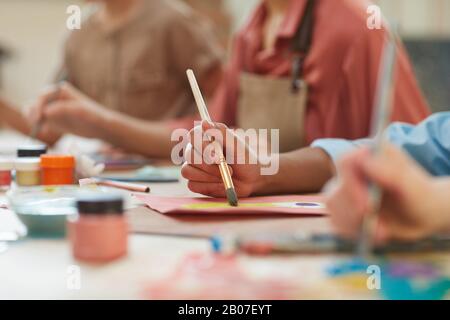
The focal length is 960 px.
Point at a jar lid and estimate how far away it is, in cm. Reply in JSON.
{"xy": [100, 204], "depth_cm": 77.2}
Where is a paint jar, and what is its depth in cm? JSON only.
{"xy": [99, 229], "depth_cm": 77.3}
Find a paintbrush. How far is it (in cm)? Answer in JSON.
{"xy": [379, 138], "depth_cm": 67.4}
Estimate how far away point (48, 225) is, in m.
0.910
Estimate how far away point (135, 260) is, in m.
0.788
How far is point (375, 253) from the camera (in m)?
0.684
